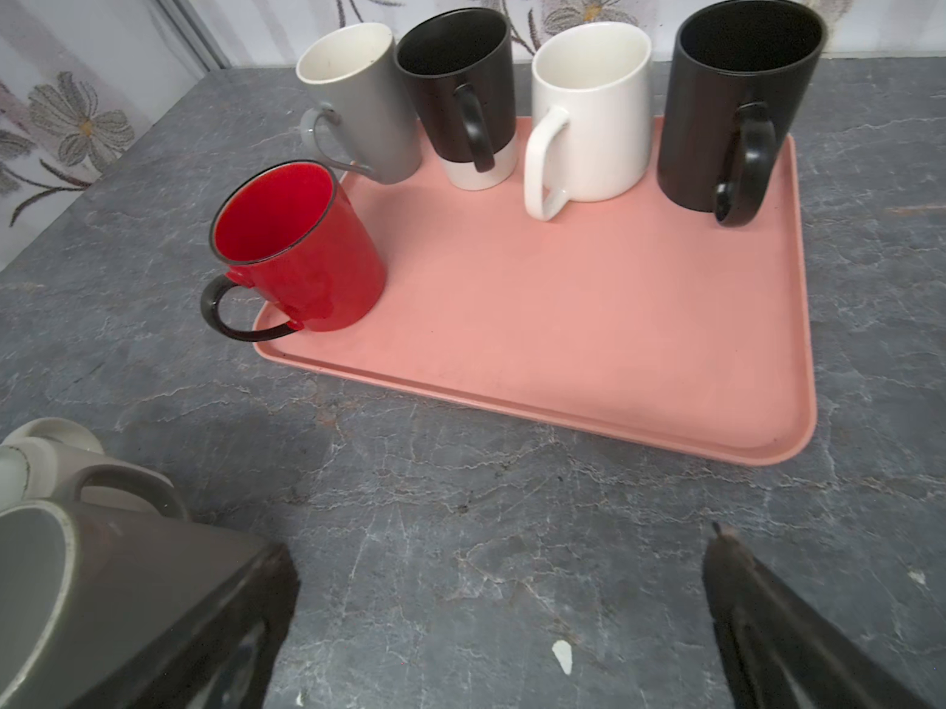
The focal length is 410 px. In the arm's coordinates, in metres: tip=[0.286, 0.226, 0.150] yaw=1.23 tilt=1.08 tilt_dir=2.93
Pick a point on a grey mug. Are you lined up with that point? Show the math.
Grey mug: at (25, 604)
Where the gripper would land if lowered vertically: (558, 599)
Gap right in the image: about -0.173 m
Gap up in the image: about -0.004 m
Image right, in the arm's axes = (cos(yaw), sin(yaw)) = (cos(1.23), sin(1.23)) = (0.334, 0.942)
Image up, in the arm's axes = (-sin(yaw), cos(yaw)) = (-0.942, 0.334)
Move = gap right * image right + gap up * image up = -0.173 * (0.334, 0.942) + (-0.004) * (-0.942, 0.334) = (-0.054, -0.164) m
Goal = tip + move = (0.286, 0.226) + (-0.054, -0.164) = (0.232, 0.062) m
Length of the move = sqrt((-0.054)^2 + (-0.164)^2) = 0.173 m
Lined up (within 0.02 m)? 0.173 >= 0.02, so no
